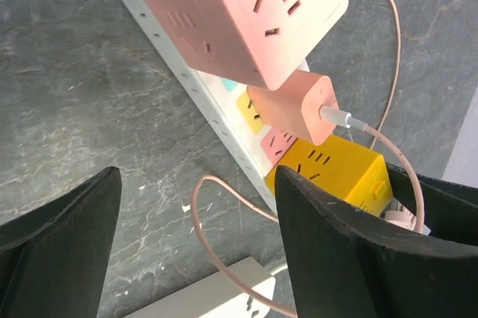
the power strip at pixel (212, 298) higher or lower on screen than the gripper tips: Lower.
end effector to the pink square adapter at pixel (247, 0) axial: 3.0 cm.
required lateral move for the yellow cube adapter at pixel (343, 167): Right.
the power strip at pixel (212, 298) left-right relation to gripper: Right.
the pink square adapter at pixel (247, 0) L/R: Right.
